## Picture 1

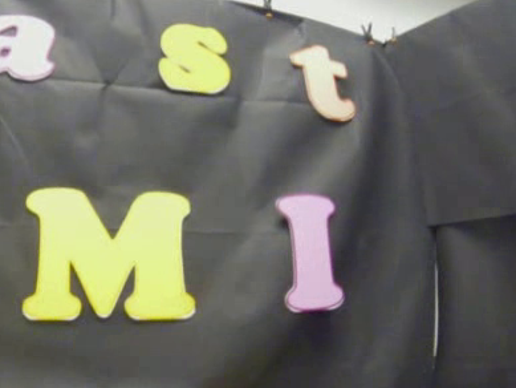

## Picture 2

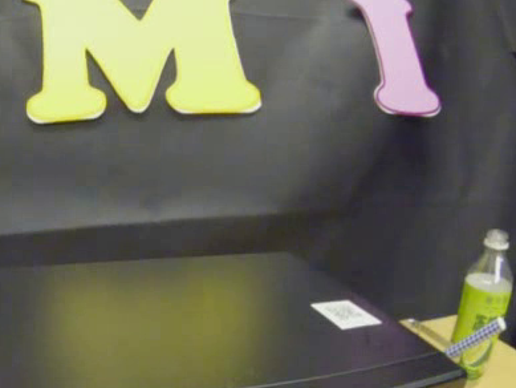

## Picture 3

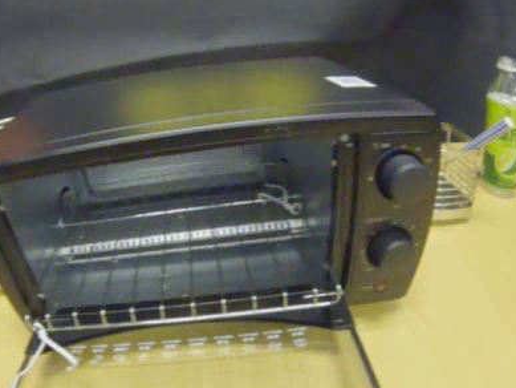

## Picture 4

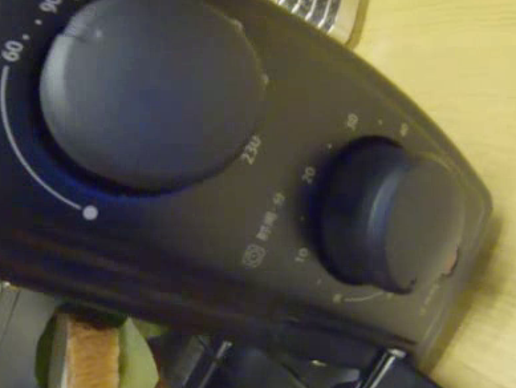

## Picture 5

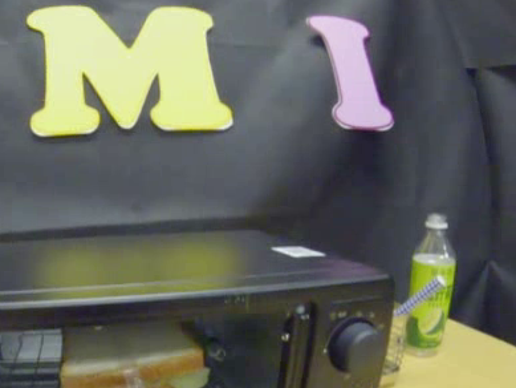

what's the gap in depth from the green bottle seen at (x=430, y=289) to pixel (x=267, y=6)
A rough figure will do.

449 mm.

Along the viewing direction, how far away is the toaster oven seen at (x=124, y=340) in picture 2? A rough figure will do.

188 mm.

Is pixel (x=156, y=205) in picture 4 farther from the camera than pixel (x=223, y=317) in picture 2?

No.

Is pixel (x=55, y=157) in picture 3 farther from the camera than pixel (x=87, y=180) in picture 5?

No.

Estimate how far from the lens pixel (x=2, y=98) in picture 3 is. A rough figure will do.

645 mm.

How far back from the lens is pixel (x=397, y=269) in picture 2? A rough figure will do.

774 mm.

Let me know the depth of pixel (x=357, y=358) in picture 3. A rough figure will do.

297 mm.

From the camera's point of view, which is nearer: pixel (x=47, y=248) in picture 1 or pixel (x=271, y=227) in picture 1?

Pixel (x=47, y=248) in picture 1.

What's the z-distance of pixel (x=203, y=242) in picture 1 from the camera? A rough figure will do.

971 mm.

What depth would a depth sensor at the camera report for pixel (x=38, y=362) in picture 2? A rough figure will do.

157 mm.

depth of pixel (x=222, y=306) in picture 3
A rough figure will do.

318 mm.

